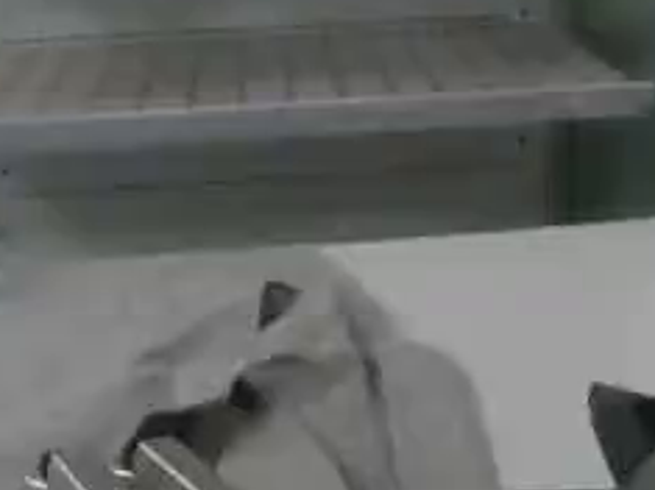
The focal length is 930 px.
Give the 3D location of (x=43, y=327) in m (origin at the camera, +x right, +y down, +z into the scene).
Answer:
(-0.136, 0.039, 0.458)

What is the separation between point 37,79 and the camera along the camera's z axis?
1.177 metres

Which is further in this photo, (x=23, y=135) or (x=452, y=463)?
(x=23, y=135)

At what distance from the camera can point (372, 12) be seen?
137.8cm

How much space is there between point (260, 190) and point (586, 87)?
56.0cm

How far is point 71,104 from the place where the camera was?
1.070 meters

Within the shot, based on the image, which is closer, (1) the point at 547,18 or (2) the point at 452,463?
(2) the point at 452,463

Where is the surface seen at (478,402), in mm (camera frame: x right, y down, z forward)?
(62, 65, 379)

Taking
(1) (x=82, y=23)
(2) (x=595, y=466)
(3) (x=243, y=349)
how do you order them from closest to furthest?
(2) (x=595, y=466)
(3) (x=243, y=349)
(1) (x=82, y=23)

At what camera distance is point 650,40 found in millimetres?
1082

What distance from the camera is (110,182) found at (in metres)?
1.421

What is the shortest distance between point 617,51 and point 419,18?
12.92 inches

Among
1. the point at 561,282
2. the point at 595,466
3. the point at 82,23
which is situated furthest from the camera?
the point at 82,23

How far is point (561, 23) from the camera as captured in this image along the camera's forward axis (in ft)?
4.465

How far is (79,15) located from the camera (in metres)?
1.349

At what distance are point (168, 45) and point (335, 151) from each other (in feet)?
0.964

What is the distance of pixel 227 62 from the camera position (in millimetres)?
1211

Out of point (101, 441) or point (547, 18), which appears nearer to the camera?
point (101, 441)

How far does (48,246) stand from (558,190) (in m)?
0.798

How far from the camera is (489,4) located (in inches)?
54.32

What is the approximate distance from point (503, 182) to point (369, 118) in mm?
479

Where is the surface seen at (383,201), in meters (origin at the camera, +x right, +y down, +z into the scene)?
(0.090, -0.068, 1.452)

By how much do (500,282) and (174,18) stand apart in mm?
997
